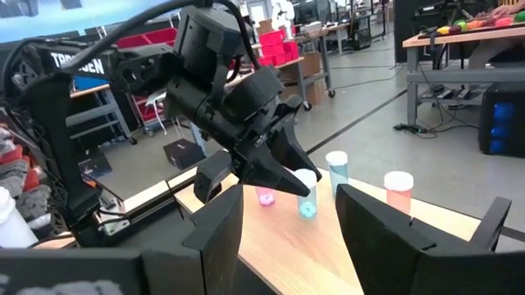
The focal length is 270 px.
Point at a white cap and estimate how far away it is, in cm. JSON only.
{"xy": [398, 179], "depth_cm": 26.6}
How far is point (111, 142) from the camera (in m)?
4.207
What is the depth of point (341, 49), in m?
6.649
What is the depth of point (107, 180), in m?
3.050
